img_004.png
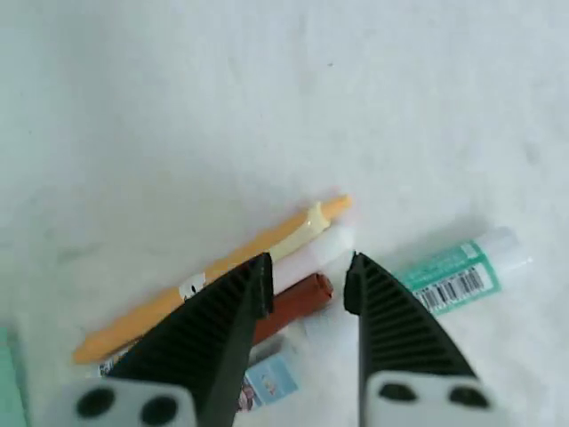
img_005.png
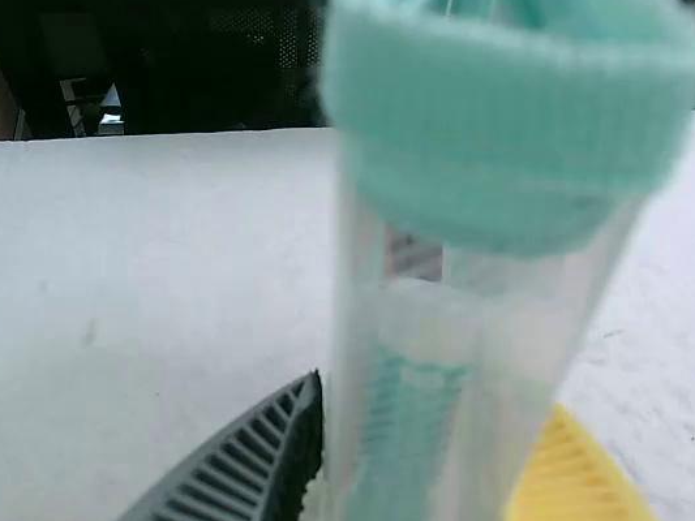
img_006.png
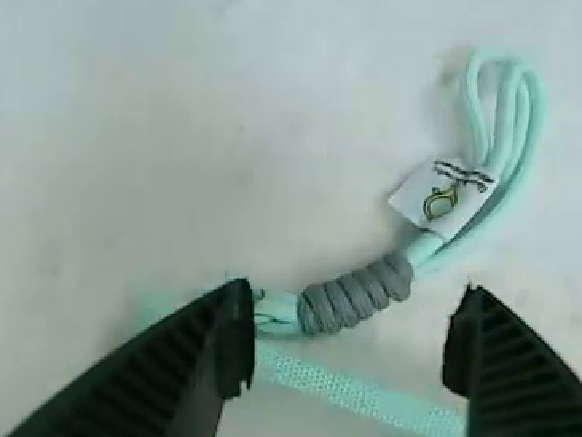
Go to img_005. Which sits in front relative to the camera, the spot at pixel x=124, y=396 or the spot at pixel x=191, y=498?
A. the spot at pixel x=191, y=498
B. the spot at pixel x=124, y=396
A

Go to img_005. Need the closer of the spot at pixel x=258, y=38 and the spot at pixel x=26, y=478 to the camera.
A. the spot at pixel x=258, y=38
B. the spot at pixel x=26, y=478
B

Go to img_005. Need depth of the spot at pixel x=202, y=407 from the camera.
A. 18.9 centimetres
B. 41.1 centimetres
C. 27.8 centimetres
C

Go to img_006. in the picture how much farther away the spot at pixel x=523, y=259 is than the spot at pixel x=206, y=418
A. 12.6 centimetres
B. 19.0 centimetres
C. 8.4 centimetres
A

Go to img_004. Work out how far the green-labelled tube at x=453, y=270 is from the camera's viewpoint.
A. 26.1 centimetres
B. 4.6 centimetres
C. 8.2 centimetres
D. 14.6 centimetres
D

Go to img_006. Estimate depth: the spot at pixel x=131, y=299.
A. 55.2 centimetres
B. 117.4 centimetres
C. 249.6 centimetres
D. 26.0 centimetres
D

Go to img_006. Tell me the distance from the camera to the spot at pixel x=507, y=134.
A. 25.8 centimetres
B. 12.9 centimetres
A

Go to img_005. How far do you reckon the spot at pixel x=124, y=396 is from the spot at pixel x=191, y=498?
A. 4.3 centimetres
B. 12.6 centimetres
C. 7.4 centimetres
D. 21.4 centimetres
D

